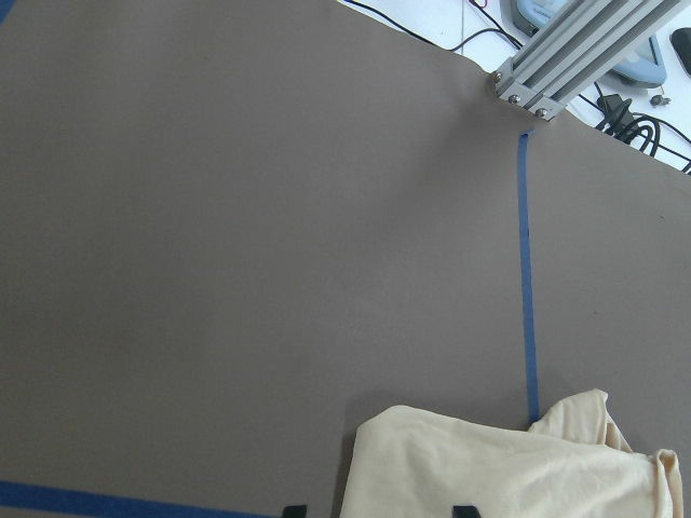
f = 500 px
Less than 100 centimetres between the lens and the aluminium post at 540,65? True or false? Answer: True
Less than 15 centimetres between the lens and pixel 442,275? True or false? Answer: False
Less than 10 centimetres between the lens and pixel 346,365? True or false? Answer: False
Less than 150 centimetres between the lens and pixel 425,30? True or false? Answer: True
